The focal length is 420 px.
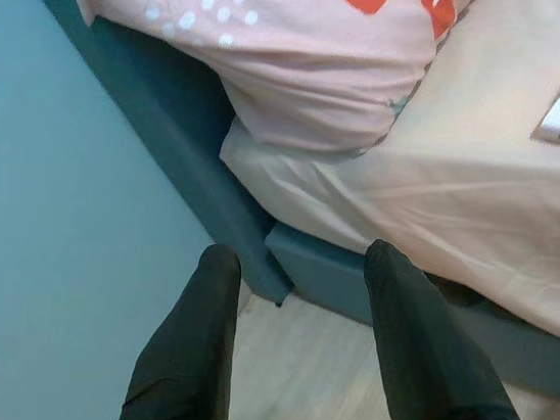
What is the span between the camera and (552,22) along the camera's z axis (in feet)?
1.34

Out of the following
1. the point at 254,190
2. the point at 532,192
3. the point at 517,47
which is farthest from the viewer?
the point at 254,190

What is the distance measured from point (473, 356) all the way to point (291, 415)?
0.67 meters

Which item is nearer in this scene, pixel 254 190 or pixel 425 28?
pixel 425 28

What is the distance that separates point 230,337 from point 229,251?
28 millimetres

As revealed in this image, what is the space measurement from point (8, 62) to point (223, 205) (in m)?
0.30

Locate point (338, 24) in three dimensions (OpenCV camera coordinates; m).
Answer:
(0.047, -0.150, 0.333)

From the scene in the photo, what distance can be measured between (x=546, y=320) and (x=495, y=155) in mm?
162

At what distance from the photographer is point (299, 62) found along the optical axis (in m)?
0.34

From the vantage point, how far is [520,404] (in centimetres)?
56.2

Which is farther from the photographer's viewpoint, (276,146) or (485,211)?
(276,146)

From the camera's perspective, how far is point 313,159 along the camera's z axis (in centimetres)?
43.7

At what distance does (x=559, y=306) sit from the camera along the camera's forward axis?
1.186 ft

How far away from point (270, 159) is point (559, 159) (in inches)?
11.10

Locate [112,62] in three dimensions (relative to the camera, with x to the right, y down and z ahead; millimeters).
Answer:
(-183, -161, 445)

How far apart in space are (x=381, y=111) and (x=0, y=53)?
14.50 inches

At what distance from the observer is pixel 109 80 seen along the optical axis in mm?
471

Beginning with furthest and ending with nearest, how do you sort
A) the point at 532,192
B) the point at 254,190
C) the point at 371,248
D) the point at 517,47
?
the point at 254,190
the point at 517,47
the point at 532,192
the point at 371,248

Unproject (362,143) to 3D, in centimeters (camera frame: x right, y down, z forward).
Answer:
(7.5, -6.1, 38.0)

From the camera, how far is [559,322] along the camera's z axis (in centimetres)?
36.9

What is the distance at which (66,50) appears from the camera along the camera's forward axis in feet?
1.45

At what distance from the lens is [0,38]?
0.39 m

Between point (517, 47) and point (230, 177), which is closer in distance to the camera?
point (517, 47)
